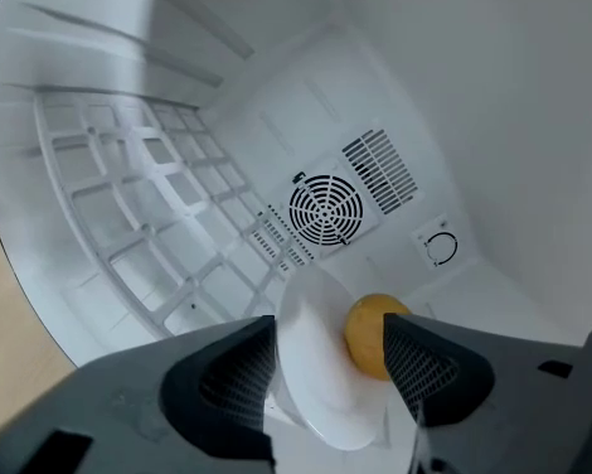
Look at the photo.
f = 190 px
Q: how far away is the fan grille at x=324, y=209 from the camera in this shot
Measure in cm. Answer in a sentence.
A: The distance between the camera and the fan grille at x=324, y=209 comes out to 18.7 centimetres.
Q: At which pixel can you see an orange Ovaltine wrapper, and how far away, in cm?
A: I can't answer that: there isn't an orange Ovaltine wrapper in the photo.
